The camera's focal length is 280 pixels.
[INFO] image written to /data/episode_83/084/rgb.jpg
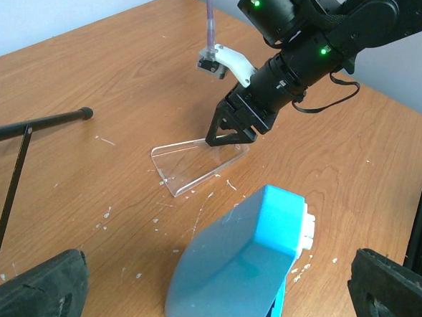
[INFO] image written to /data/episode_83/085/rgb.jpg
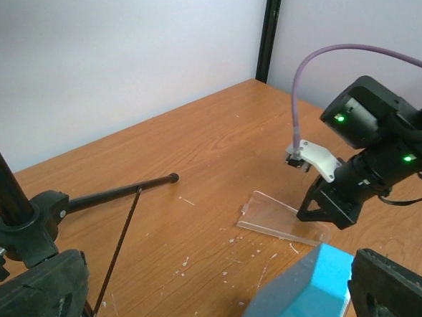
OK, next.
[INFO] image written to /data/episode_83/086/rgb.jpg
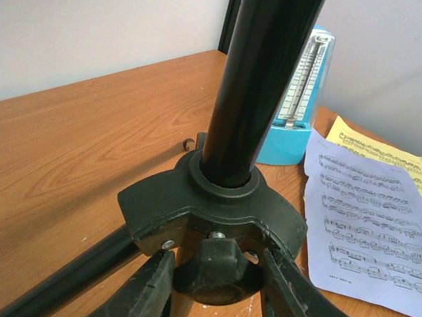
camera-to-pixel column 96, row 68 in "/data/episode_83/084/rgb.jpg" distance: 0.508 meters
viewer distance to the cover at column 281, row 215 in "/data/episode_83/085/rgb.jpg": 0.477 meters
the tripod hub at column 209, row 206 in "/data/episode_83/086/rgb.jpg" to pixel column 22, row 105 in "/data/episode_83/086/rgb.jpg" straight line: 0.452 meters
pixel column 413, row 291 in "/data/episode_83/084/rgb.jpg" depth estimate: 0.063 meters
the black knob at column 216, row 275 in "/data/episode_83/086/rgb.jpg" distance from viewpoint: 0.078 meters
